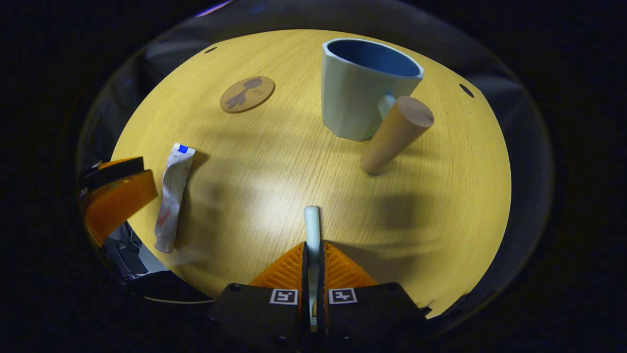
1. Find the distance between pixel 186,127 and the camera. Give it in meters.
0.170 m.
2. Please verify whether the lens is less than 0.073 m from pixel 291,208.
Nope.
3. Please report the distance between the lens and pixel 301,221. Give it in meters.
0.137 m.
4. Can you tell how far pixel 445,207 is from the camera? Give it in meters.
0.134 m.
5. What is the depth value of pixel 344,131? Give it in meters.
0.144 m.
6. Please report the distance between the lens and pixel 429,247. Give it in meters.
0.123 m.
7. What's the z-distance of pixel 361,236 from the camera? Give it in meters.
0.132 m.
